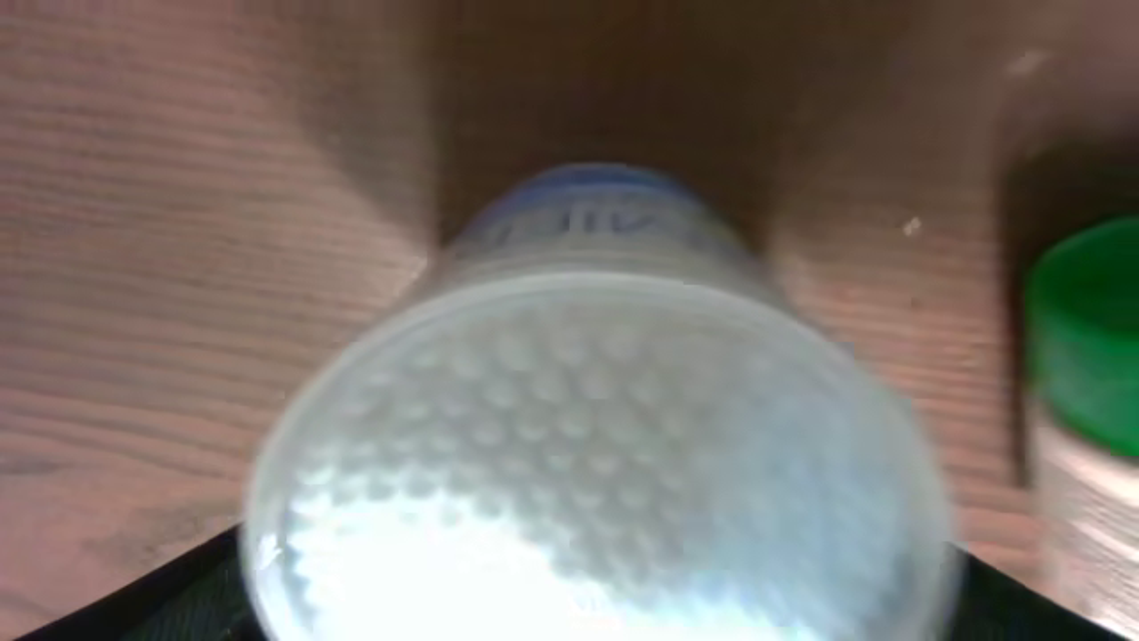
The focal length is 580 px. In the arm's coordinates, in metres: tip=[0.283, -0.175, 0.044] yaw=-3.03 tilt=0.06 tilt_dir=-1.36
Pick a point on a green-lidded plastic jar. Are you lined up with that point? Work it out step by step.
Green-lidded plastic jar: pixel (1081, 300)
Where the gripper would land: (572, 369)
Error right in the image ≈ 0.095 m
Error up in the image ≈ 0.032 m
Image right, in the arm's axes = (cos(yaw), sin(yaw)) = (cos(-3.03), sin(-3.03)) = (-0.994, -0.111)
Image up, in the arm's axes = (-sin(yaw), cos(yaw)) = (0.111, -0.994)
Move = error right × image right + error up × image up = 0.095 × (-0.994, -0.111) + 0.032 × (0.111, -0.994) = (-0.091, -0.042) m
Target = tip + move = (0.283, -0.175) + (-0.091, -0.042) = (0.192, -0.217) m
Length of the move = √((-0.091)² + (-0.042)²) = 0.100 m
Lined up (within 0.02 m)? 0.100 ≥ 0.02, so no
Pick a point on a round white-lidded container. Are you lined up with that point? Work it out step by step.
Round white-lidded container: pixel (595, 460)
Where the gripper would land: (572, 369)
Error right in the image ≈ 0.003 m
Error up in the image ≈ 0.027 m (measured parallel to the ground, though from here the point appears below the landing spot)
Image right, in the arm's axes = (cos(yaw), sin(yaw)) = (cos(-3.03), sin(-3.03)) = (-0.994, -0.111)
Image up, in the arm's axes = (-sin(yaw), cos(yaw)) = (0.111, -0.994)
Move = error right × image right + error up × image up = 0.003 × (-0.994, -0.111) + 0.027 × (0.111, -0.994) = (0.000, -0.027) m
Target = tip + move = (0.283, -0.175) + (0.000, -0.027) = (0.283, -0.202) m
Length of the move = √(0.000² + (-0.027)²) = 0.027 m
Lined up (within 0.02 m)? 0.027 ≥ 0.02, so no
